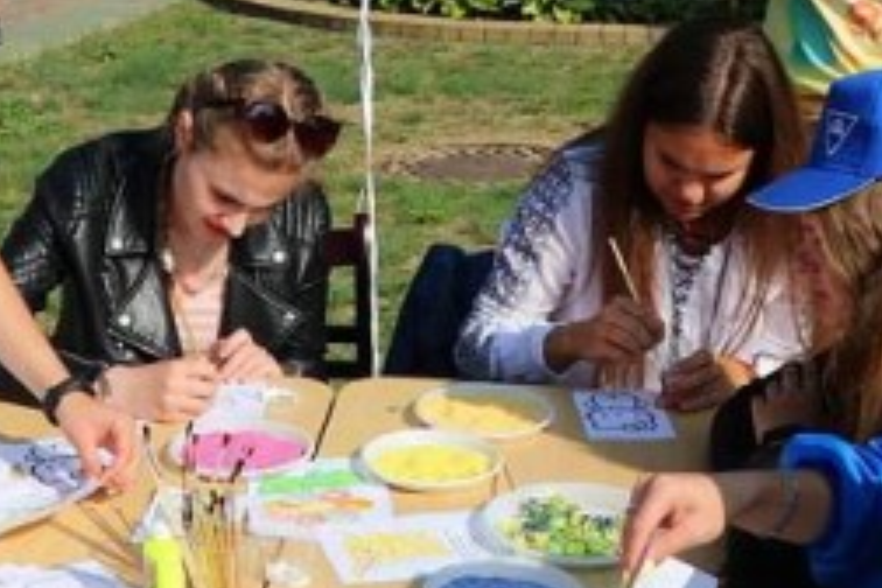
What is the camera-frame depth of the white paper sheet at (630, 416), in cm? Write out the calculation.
Edge pixels: (577, 415), (670, 417)
Real span across the view: about 16.7 cm
Apparent span = sqrt((670 - 577)^2 + (417 - 415)^2) = 93 px
Focal length: about 2000 px
Depth = focal length * real span / apparent span = 2000 * 16.7 / 93 = 359.1 cm
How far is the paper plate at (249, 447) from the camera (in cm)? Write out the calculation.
Edge pixels: (168, 448), (311, 446)
Real span across the view: about 24.7 cm
Apparent span = sqrt((311 - 168)^2 + (448 - 446)^2) = 143 px
Depth = focal length * real span / apparent span = 2000 * 24.7 / 143 = 345.5 cm
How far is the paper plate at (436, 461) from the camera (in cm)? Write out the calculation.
Edge pixels: (359, 460), (498, 460)
Real span across the view: about 23.4 cm
Apparent span = 498 - 359 = 139 px
Depth = focal length * real span / apparent span = 2000 * 23.4 / 139 = 336.7 cm
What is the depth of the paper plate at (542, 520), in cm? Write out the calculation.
Edge pixels: (472, 516), (622, 529)
Real span across the view: about 23.4 cm
Apparent span = sqrt((622 - 472)^2 + (529 - 516)^2) = 151 px
Depth = focal length * real span / apparent span = 2000 * 23.4 / 151 = 309.9 cm
